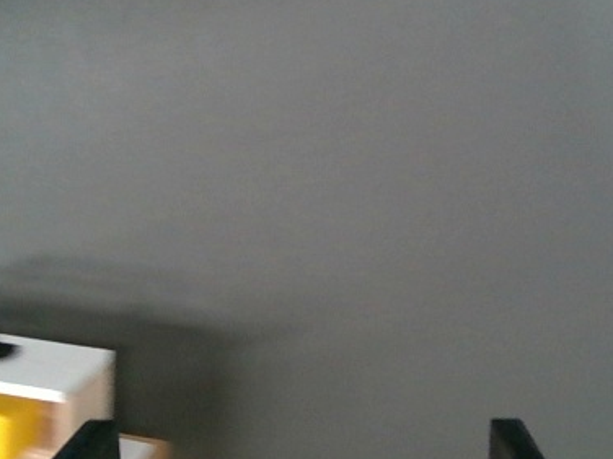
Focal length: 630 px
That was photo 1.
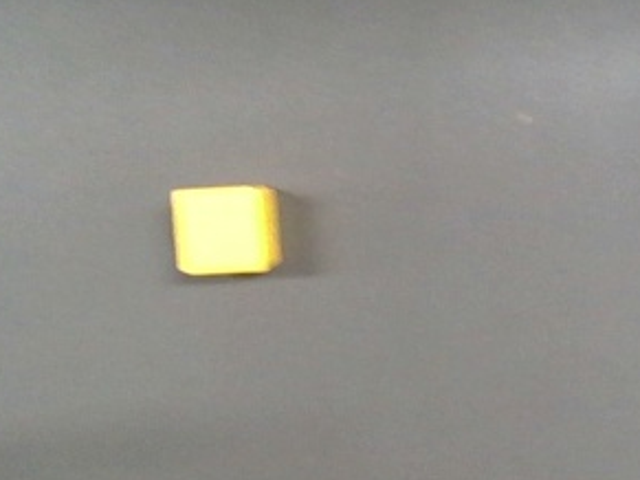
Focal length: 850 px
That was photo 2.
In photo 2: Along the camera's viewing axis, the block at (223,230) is 521 mm out.
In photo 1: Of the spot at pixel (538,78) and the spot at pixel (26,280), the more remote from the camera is the spot at pixel (26,280).
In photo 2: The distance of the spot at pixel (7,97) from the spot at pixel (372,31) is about 237 mm.
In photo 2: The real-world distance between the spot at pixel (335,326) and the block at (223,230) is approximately 103 mm.
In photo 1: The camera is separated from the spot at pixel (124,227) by 626 mm.
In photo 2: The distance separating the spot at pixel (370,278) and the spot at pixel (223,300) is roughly 99 mm.
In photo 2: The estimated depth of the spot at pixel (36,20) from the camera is 569 mm.
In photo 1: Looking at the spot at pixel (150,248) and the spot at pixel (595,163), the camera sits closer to the spot at pixel (595,163).
